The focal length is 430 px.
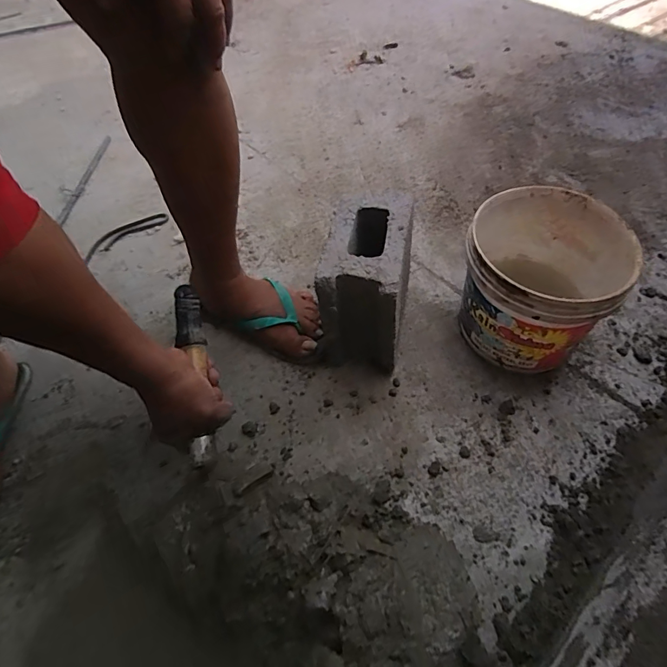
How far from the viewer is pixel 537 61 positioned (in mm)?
1125

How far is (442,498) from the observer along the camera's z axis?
0.540 meters

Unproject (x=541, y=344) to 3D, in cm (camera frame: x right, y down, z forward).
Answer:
(26.2, 1.1, 53.8)

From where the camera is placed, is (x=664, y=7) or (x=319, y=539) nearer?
(x=319, y=539)

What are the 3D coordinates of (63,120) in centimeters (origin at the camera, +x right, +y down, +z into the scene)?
(-67.8, -54.3, 106.6)

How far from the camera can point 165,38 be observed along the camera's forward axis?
0.341 m

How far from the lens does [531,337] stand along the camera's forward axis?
20.88 inches

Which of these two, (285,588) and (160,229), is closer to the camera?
(285,588)

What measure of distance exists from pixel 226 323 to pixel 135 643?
0.369 meters

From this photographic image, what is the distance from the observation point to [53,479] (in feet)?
1.936

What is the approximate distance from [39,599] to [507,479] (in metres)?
0.536

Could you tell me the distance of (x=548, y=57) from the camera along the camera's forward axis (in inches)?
44.76

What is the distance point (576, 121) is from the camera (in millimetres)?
955

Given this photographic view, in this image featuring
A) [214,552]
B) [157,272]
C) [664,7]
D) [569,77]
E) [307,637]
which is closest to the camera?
[307,637]

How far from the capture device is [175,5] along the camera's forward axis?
0.320 metres

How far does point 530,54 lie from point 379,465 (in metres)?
1.253

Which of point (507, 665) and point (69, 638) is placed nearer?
point (507, 665)

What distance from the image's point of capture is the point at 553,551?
1.634ft

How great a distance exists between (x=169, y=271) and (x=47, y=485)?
0.352m

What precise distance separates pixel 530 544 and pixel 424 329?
303 mm

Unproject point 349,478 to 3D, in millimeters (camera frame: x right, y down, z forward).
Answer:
(22, 172, 560)

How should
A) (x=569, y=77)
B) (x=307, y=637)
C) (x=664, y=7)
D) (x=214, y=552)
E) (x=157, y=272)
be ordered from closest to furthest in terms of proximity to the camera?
(x=307, y=637)
(x=214, y=552)
(x=157, y=272)
(x=569, y=77)
(x=664, y=7)

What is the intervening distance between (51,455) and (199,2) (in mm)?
565
